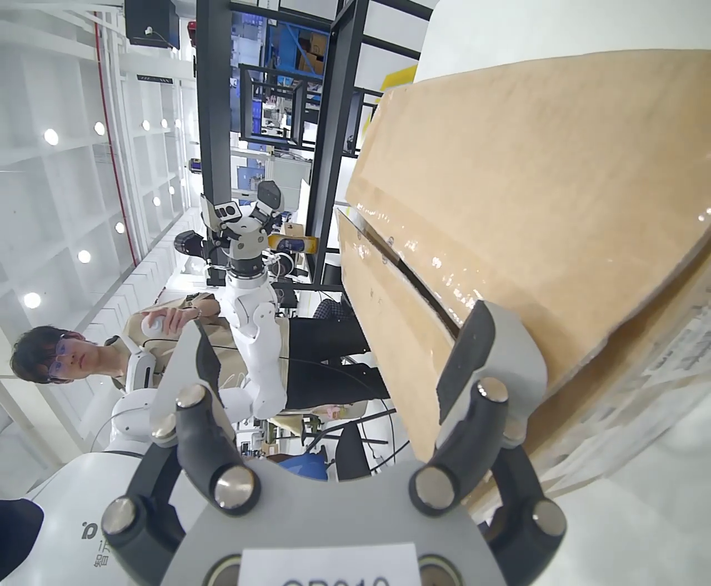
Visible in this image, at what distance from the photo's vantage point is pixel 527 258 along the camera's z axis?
0.308 feet

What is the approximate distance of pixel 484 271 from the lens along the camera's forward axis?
111 mm

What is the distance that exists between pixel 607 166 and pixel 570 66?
51mm

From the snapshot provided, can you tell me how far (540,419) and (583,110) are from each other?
122 mm

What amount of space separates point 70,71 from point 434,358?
5.675m

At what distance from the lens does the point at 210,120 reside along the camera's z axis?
630 mm

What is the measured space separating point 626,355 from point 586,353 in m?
0.021

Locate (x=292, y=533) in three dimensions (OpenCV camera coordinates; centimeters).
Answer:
(-1.0, 4.6, 4.9)

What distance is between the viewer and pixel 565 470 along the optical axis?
13.8 cm

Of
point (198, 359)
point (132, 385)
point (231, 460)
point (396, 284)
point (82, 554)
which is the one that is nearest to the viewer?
point (231, 460)

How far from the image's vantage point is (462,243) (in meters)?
0.126

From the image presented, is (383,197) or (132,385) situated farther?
(132,385)

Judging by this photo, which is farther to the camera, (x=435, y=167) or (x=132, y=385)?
(x=132, y=385)

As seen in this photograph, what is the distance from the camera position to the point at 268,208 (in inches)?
17.61

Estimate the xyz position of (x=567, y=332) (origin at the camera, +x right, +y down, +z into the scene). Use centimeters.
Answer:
(6.9, 1.3, 8.0)

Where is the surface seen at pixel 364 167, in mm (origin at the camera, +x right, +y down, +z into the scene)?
(18, -126, 270)

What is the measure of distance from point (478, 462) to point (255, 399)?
0.667 m

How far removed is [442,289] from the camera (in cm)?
13.7

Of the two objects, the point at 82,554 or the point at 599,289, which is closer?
the point at 599,289

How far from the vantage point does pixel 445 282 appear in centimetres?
13.5

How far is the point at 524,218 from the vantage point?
0.322 ft

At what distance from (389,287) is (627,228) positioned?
5.59 inches

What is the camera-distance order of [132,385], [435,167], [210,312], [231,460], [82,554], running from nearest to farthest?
[231,460]
[435,167]
[82,554]
[132,385]
[210,312]
